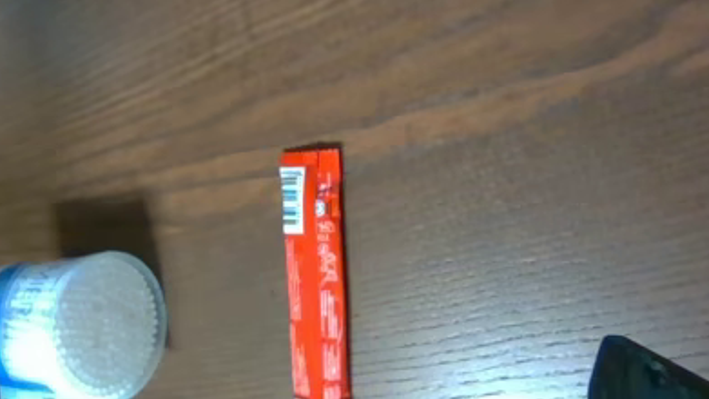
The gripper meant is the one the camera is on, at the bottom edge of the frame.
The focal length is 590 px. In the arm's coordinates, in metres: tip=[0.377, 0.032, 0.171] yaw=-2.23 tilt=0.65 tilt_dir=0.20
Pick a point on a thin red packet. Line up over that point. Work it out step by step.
Thin red packet: at (310, 169)
Where the gripper would land: (494, 252)
Offset right in the picture ~ -0.085 m
Offset up in the picture ~ 0.035 m
Picture right, in the arm's axes = (cos(yaw), sin(yaw)) = (cos(-2.23), sin(-2.23)) = (-0.612, -0.790)
Picture up, in the arm's axes = (-sin(yaw), cos(yaw)) = (0.790, -0.612)
Move = offset right * picture right + offset up * picture up = -0.085 * (-0.612, -0.790) + 0.035 * (0.790, -0.612) = (0.080, 0.046) m
Target = tip + move = (0.377, 0.032) + (0.080, 0.046) = (0.457, 0.078) m
Length of the move = sqrt(0.080**2 + 0.046**2) = 0.092 m
Already lined up (within 0.02 m)? 0.092 >= 0.02, so no
